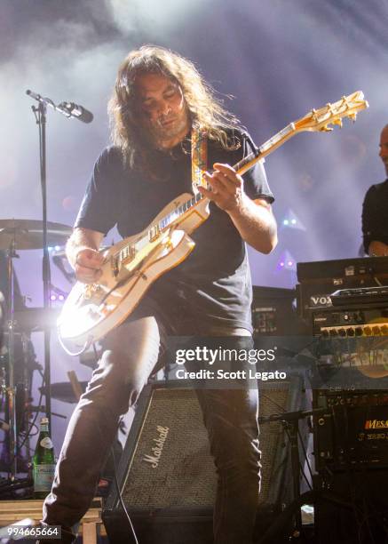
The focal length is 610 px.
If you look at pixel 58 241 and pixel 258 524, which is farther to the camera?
pixel 58 241

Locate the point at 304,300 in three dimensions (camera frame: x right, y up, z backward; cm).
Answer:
(64, -16, -354)

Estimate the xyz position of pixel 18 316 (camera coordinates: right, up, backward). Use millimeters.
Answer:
(-1204, -307, -4203)

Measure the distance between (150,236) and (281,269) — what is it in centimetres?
652

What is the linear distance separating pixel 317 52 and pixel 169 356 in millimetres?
5051

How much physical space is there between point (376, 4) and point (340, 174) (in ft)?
6.06

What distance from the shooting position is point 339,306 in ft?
8.24

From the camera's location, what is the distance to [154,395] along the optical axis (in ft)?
9.98

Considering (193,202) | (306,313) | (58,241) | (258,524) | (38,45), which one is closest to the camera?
(193,202)

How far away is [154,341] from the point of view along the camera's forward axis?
191cm

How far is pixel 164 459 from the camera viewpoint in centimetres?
273

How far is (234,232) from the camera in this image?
206cm

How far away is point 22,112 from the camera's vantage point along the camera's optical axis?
5.52 m

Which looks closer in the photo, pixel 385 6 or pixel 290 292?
pixel 290 292

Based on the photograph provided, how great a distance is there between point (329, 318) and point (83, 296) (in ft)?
3.32

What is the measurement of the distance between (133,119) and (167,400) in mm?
1377

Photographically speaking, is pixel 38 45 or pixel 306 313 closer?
pixel 306 313

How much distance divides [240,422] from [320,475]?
822 mm

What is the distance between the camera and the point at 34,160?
18.5 ft

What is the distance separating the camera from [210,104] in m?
2.35

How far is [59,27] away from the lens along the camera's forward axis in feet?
17.4

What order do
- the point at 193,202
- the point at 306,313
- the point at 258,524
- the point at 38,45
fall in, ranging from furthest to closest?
the point at 38,45 > the point at 306,313 > the point at 258,524 > the point at 193,202

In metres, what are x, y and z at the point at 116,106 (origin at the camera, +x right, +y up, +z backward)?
(-0.31, 0.67, -2.48)
